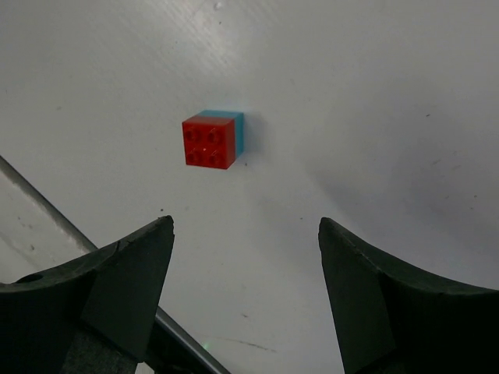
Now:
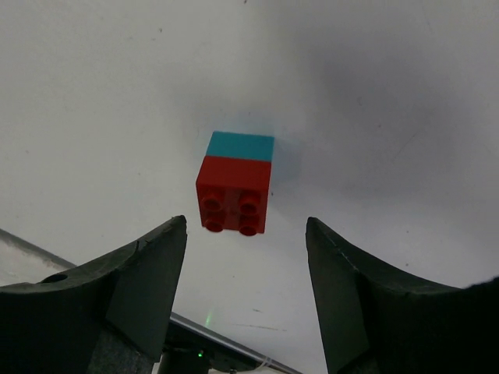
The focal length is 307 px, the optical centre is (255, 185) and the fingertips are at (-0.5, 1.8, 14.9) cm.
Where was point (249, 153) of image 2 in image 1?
[220, 116]
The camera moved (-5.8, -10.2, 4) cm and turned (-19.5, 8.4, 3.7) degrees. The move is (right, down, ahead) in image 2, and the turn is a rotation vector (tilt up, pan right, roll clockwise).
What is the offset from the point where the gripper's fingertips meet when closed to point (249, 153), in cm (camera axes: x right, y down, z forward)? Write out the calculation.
Match in image 1: (220, 116)
Lens distortion: small
Without the rotation = (220, 116) rotated by (19.5, -8.4, -3.7) degrees = (155, -8)
Parallax in y = -8 - 153 = -161 px
Pixels from centre = -8 - 185 = -193 px
Depth = (focal length × move down - pixels from centre × move ahead) / parallax = (307 × (-10.2) - (-193) × 4) / (-161) = (-3131.4 - (-772)) / (-161) = -2359.4 / (-161) = 14.7 cm
Right of the camera = (x - centre x) × depth / focal length = (249 - 255) × 14.7 / 307 = -0.3 cm
Down from the camera = (y - centre y) × depth / focal length = (153 - 185) × 14.7 / 307 = -1.5 cm
From the fingertips = (right, down, depth) - fingertips = (-0.3, -1.5, 14.7) - (-0.5, 1.8, 14.9) = (0.2, -3.3, -0.2) cm
Is that point where the fingertips would close? no
